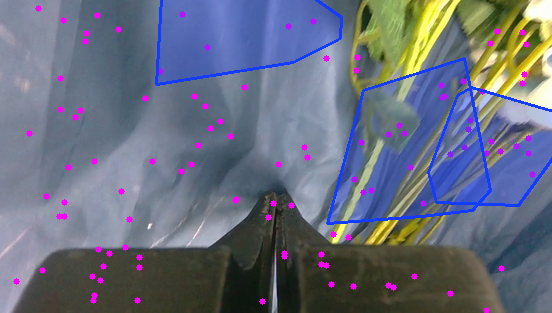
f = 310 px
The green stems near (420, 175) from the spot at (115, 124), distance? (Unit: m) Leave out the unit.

0.148

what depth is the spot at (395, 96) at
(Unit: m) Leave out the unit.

0.123

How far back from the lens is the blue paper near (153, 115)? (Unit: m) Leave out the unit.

0.106

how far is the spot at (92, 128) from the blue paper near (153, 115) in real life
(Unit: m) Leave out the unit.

0.019

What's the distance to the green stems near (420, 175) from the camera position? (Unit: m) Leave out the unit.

0.167

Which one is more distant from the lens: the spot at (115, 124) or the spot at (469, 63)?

spot at (469, 63)

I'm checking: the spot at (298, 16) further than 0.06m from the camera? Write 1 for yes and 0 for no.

1

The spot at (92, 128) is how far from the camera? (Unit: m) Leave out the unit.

0.100

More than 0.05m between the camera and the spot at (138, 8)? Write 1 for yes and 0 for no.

1

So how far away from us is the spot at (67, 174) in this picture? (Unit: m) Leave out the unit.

0.103

